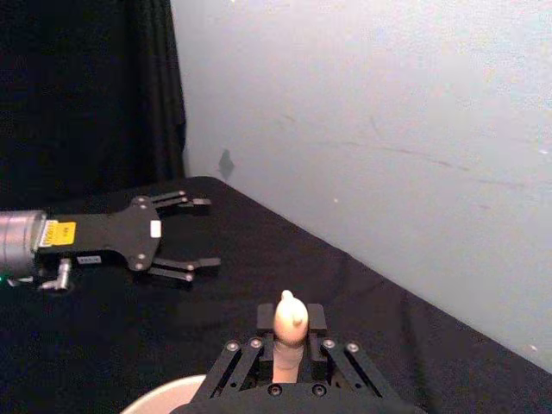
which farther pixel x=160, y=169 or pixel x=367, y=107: pixel x=160, y=169
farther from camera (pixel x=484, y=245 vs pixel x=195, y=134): pixel x=195, y=134
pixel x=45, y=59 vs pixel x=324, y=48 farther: pixel x=45, y=59
